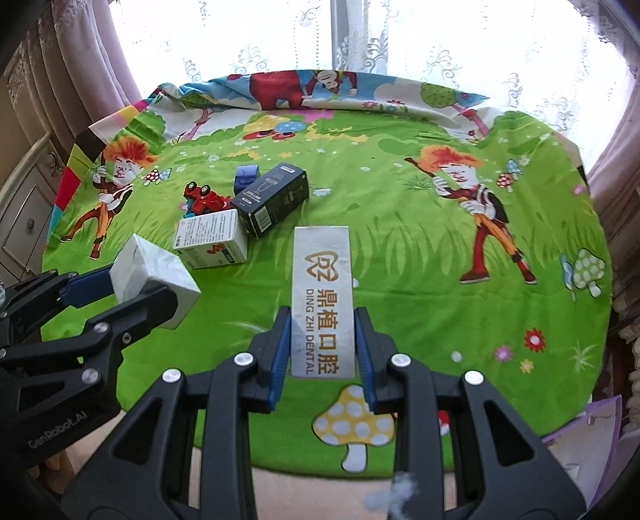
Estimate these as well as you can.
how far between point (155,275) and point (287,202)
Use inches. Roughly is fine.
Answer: 7 inches.
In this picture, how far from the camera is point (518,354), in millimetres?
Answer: 172 millimetres.
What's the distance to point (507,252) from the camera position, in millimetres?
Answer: 239 millimetres.
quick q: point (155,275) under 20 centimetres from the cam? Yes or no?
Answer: Yes.
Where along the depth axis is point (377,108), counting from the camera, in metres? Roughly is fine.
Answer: 0.42 metres.
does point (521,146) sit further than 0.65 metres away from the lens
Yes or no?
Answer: No.
